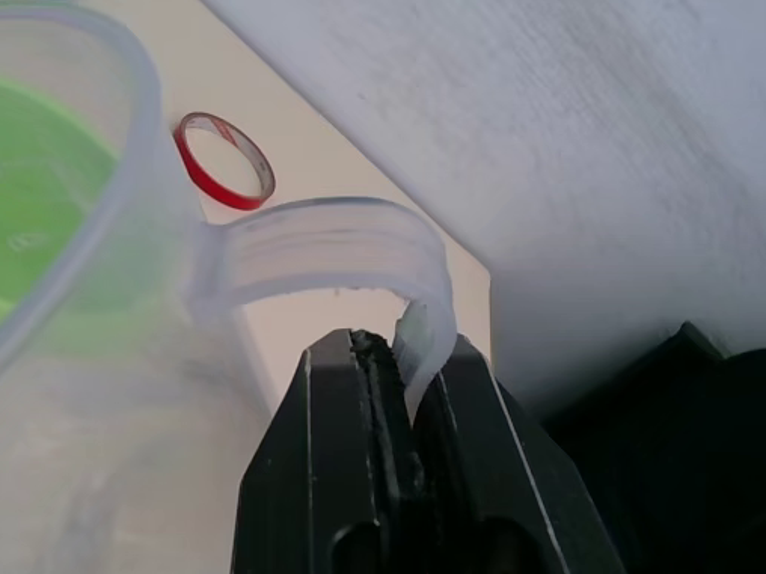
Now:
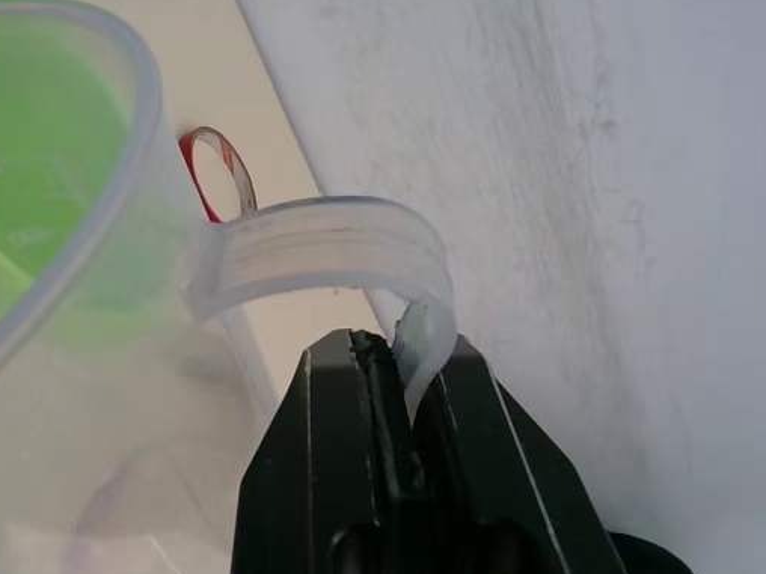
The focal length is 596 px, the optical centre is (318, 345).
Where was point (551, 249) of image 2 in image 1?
[593, 77]
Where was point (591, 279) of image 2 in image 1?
[651, 88]
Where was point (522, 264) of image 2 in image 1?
[569, 107]
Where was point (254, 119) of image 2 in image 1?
[239, 84]
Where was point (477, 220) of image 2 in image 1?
[502, 83]
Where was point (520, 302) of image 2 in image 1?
[583, 146]
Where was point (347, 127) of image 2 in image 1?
[335, 51]
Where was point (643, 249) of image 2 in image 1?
[697, 28]
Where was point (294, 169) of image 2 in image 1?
[298, 114]
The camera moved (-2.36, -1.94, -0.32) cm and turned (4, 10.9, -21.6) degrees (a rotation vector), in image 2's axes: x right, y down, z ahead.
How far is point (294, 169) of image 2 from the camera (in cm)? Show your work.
Match in image 1: (298, 114)
Lens distortion: small
Without the rotation = (298, 114) rotated by (-4, -10.9, 21.6) degrees = (266, 145)
Disparity in x = 266 - 294 = -28 px
Pixels from centre = 266 - 318 = -52 px
Depth = (focal length * move right - pixels from centre * move ahead) / disparity = (596 * (-2.36) - (-52) * (-0.32)) / (-28) = (-1406.56 - 16.64) / (-28) = -1423.2 / (-28) = 50.8 cm
